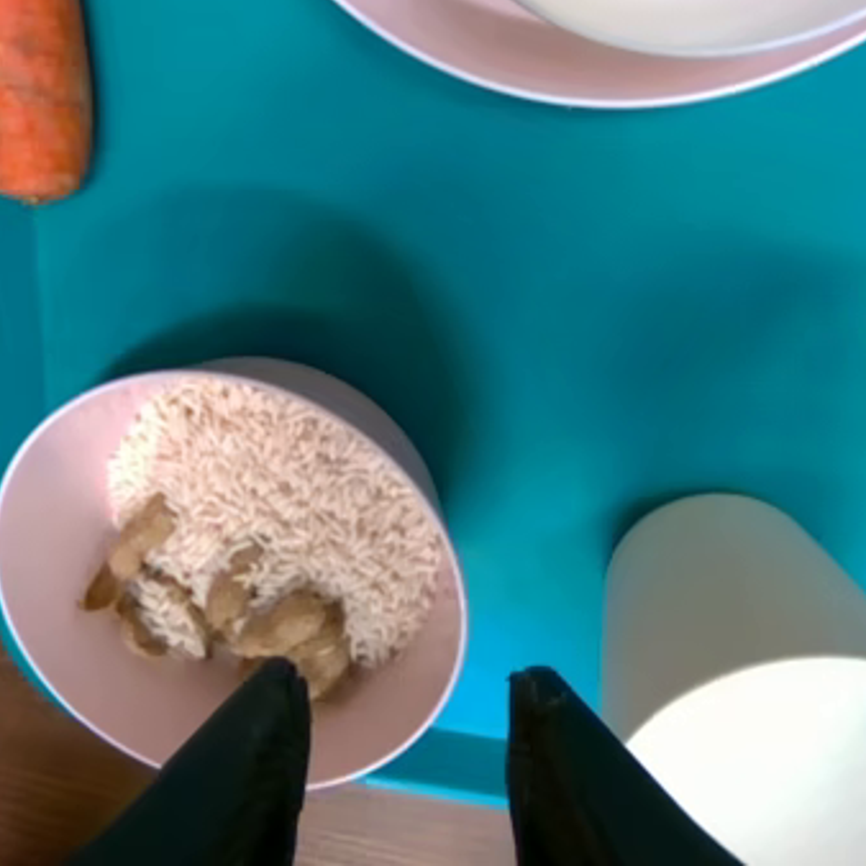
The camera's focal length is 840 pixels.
**If the bowl at pixel 142,700 is the target, which direction of camera turn would worsen the aim, right or left? Format: JSON**
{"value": "right"}

**To centre the carrot by trimming the frame, which side should I trim, right or left? Format: JSON**
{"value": "right"}

**After mirroring the image left-to-right, on which side of the gripper, right or left, would the carrot sit? Format: JSON**
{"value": "right"}

